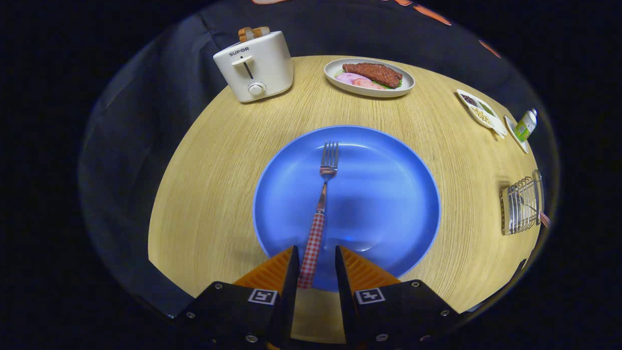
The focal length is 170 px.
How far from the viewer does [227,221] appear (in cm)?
20.0

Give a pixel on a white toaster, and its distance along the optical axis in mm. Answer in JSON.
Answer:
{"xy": [255, 68], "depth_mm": 221}

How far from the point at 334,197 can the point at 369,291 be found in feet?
0.42

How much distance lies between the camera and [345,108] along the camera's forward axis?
260 mm

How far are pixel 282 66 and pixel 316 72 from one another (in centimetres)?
13.3

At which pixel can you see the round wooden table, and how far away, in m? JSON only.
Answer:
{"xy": [212, 186], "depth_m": 0.229}

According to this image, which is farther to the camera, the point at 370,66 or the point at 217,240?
the point at 370,66

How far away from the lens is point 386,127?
0.23m

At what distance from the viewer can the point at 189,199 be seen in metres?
0.23

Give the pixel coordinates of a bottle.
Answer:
(526, 124)

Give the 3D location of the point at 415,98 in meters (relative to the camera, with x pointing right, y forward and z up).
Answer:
(0.213, 0.256, 0.187)

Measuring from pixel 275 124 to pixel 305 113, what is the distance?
0.06 m

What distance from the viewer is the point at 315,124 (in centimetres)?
24.9

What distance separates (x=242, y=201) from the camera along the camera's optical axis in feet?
0.69

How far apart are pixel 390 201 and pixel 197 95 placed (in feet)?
2.75

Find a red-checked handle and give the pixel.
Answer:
(545,219)

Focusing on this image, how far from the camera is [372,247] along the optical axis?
150 mm

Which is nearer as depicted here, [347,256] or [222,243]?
[347,256]

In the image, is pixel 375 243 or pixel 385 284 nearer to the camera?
pixel 385 284

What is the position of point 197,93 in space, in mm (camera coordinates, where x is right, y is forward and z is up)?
(-513, 519, 429)

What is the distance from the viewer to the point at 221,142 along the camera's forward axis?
0.27 meters

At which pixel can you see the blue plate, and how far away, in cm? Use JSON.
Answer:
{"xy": [394, 196], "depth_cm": 17.1}

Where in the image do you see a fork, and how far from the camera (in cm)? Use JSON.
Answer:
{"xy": [323, 196], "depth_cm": 17.6}
